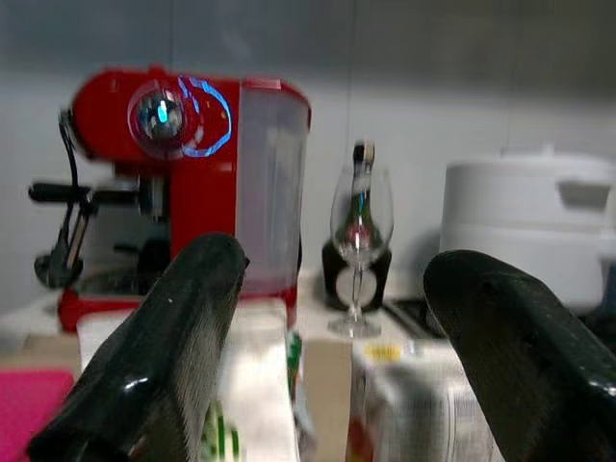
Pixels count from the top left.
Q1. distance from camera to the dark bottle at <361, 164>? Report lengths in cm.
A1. roughly 50.5 cm

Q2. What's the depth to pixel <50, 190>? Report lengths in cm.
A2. roughly 43.7 cm

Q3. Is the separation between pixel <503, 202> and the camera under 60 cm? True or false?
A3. true

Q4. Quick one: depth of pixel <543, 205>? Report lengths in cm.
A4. roughly 39.8 cm

